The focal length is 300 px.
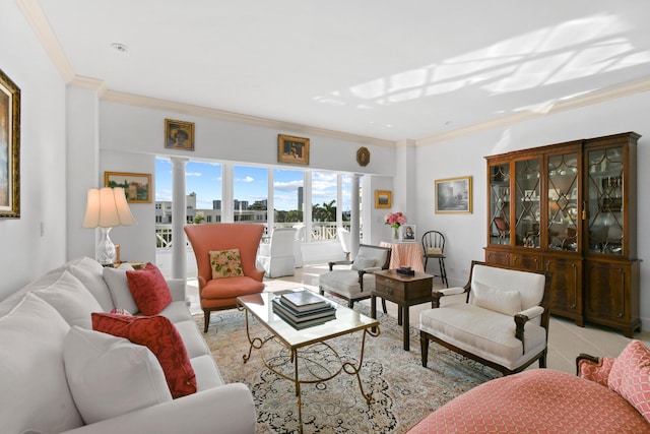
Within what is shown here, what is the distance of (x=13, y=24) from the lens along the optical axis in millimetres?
1891

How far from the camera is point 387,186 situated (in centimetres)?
616

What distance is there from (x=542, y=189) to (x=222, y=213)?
597 cm

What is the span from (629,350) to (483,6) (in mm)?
2195

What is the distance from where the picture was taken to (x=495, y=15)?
2166 mm

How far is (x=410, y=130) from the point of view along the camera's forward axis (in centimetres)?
518

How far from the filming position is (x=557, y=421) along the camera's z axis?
1.15 metres

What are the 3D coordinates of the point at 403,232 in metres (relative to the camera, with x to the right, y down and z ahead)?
(1.42, 0.28, 5.41)

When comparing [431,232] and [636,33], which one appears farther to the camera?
[431,232]

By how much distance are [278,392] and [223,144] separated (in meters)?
3.35

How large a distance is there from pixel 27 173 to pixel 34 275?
75 cm

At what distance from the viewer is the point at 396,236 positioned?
545 cm

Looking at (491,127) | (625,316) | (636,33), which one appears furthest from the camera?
(491,127)

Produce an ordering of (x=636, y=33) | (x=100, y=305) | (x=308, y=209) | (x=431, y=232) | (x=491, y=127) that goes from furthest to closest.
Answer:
(x=308, y=209) > (x=431, y=232) > (x=491, y=127) > (x=636, y=33) > (x=100, y=305)

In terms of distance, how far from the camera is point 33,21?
2.15 metres

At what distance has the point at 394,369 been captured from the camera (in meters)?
2.42

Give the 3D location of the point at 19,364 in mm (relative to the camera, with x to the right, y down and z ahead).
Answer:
(-905, 437, 888)

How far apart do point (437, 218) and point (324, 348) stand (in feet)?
12.0

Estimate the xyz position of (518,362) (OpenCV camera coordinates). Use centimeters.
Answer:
(126, 95, 196)

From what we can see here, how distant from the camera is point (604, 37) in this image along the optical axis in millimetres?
2402

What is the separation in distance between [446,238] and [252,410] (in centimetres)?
491

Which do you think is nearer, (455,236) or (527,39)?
(527,39)

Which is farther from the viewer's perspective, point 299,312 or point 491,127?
point 491,127
